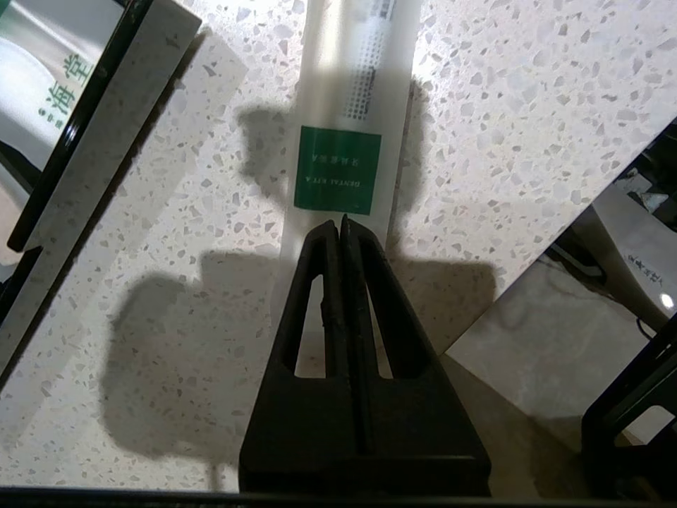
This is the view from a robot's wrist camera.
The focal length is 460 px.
(1) the camera and the green label at column 338, row 168 less than 7.2cm apart?
Solution: no
(2) From where the camera sits, does the surface at column 525, row 341 lie nearer than the toothbrush packet at column 354, row 77?
Solution: no
(3) Range to the surface at column 481, row 64?
Solution: 16.1cm
(4) Who's closer to the camera, the surface at column 56, row 49 or the surface at column 233, row 429?
Solution: the surface at column 56, row 49
(5) the depth at the surface at column 535, row 30?
Solution: 15.8cm
(6) I'm wondering how far the toothbrush packet at column 354, row 77 is from the green label at column 338, row 168.
Solution: 3.0cm
(7) Which is closer: the surface at column 108, row 174, the surface at column 597, row 351?
Solution: the surface at column 108, row 174
